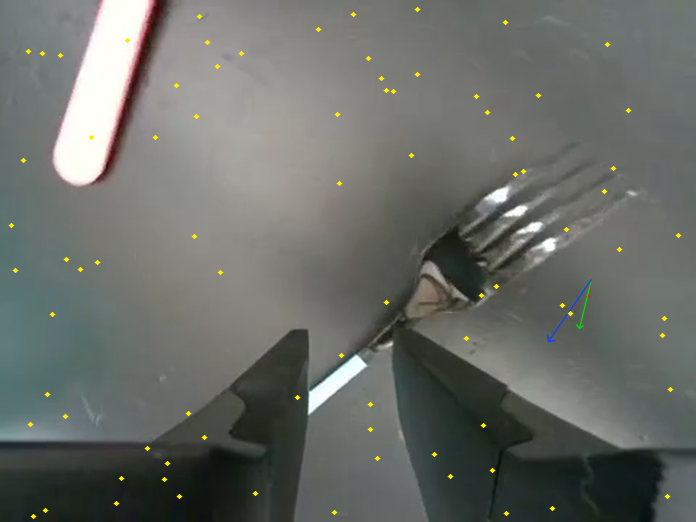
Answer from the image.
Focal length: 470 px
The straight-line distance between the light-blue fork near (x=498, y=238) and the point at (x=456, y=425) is 9.8 cm.
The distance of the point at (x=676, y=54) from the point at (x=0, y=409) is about 29.0 cm.
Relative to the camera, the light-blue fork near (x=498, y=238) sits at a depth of 15.9 cm.
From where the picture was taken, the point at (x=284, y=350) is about 9.0 cm away.
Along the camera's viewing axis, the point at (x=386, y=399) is 17.2 cm out.
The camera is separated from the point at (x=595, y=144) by 15.2 cm.
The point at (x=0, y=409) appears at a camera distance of 19.9 cm.
